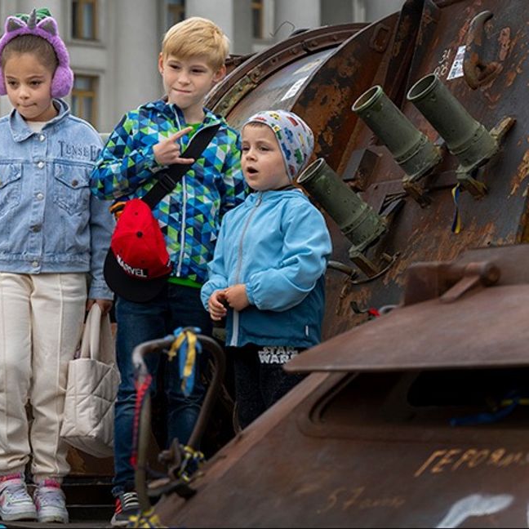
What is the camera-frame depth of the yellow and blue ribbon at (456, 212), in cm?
987.2
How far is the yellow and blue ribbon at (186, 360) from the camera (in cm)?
706.9
